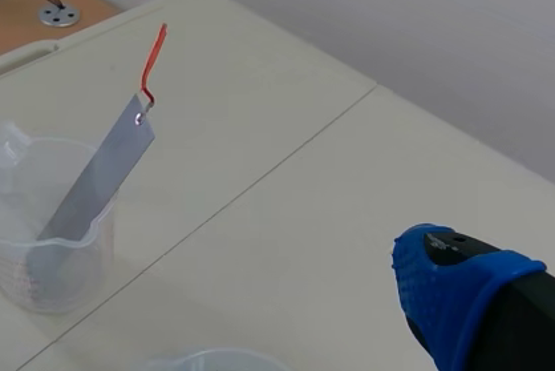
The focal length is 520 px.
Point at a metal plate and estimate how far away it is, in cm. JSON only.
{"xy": [53, 16], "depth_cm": 93.0}
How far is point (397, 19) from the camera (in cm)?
64.3
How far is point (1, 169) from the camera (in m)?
0.331
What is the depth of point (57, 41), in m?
0.532
